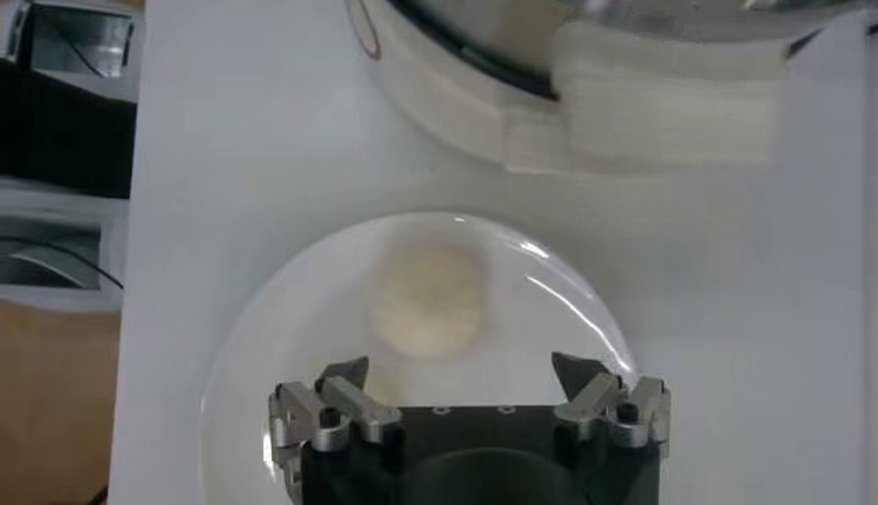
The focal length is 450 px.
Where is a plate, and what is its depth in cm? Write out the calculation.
Pixel: (303, 328)
Edge pixels: (201, 406), (576, 273)
Size in pixels = √((576 - 201)² + (406 - 273)²) = 398 px
Real size ≈ 27.0 cm
Distance = focal length × real size / size in pixels = 450 × 27.0 / 398 = 30.5 cm
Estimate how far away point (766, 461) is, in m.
0.357
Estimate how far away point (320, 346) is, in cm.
32.0
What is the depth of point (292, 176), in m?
0.333
